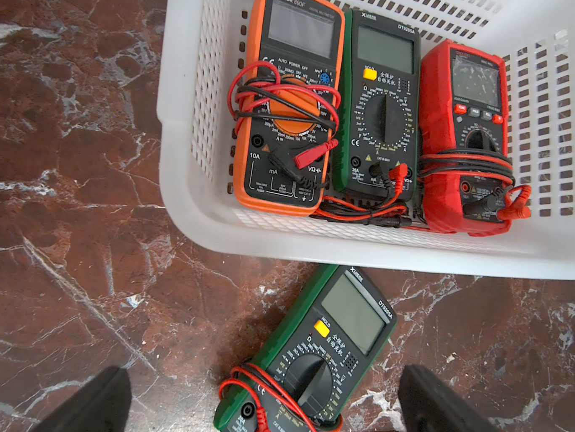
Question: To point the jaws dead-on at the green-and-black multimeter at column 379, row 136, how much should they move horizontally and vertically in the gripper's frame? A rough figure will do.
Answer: Shift it 11 centimetres to the right and 3 centimetres up.

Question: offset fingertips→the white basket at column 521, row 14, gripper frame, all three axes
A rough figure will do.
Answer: Travel 26 centimetres to the right, 13 centimetres up and 27 centimetres forward.

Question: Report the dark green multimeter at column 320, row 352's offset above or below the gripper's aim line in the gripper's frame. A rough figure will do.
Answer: The gripper's vertical error to the dark green multimeter at column 320, row 352, expressed in its own frame, is 11 centimetres down.

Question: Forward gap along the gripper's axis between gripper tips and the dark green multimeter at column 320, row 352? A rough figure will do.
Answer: About 10 centimetres.

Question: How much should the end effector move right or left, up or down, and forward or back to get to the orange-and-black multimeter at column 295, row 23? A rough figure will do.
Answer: It needs 3 centimetres to the right, 12 centimetres up and 21 centimetres forward.

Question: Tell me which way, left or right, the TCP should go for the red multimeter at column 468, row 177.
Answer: Right!

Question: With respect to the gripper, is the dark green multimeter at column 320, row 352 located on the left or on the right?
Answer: right

